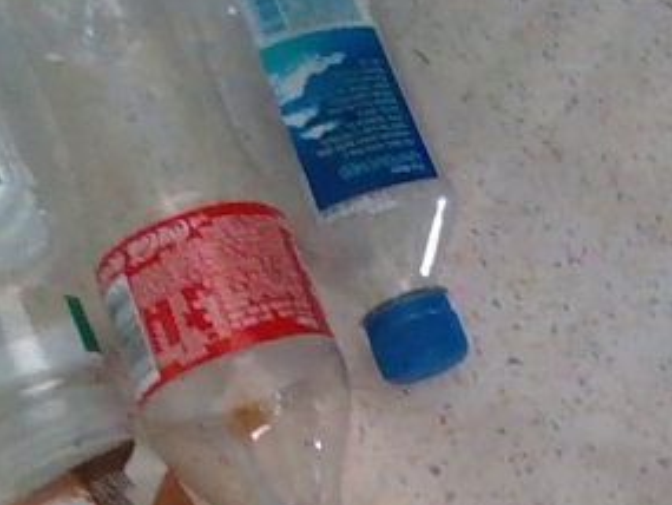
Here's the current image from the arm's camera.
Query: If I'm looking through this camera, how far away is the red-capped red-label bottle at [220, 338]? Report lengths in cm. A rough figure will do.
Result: Close to 26 cm.
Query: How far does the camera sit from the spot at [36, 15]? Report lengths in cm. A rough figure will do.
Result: Estimated at 31 cm.
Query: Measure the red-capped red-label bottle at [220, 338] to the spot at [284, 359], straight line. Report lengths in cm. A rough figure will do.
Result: I get 2 cm.
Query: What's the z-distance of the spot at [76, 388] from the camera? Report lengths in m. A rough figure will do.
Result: Somewhere near 0.28 m.
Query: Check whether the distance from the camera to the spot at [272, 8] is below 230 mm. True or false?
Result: false
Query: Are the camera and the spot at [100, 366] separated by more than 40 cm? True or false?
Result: false
